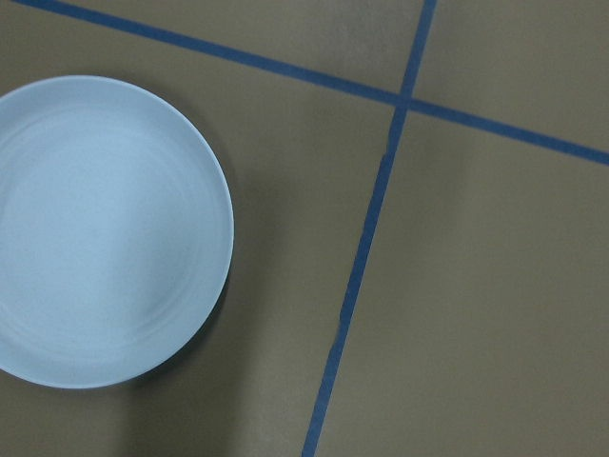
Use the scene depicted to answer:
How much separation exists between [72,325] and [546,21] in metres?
0.46

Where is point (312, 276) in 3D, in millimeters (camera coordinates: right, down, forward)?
(6, 40, 354)

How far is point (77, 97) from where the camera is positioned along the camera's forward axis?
1.099ft

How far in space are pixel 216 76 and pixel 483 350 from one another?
0.31 m

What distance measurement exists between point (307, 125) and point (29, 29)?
0.777 ft

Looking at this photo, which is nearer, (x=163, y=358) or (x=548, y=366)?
(x=163, y=358)

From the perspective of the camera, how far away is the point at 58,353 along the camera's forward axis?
13.25 inches

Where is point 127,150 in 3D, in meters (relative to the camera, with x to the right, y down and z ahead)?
(-0.140, -0.060, 0.347)

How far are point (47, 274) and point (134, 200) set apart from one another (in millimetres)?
89

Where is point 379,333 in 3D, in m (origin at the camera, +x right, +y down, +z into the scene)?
(0.059, 0.086, 0.354)

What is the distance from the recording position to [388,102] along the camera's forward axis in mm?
359

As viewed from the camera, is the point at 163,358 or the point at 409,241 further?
the point at 409,241

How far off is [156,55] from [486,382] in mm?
375

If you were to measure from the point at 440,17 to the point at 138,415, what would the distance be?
404 millimetres

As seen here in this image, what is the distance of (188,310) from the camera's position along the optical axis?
33.9cm

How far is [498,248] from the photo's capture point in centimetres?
35.7

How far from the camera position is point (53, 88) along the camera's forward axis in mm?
330

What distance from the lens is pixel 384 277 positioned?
0.35m

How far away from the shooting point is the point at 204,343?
0.35 metres

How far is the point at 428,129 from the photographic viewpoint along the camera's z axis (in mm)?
359
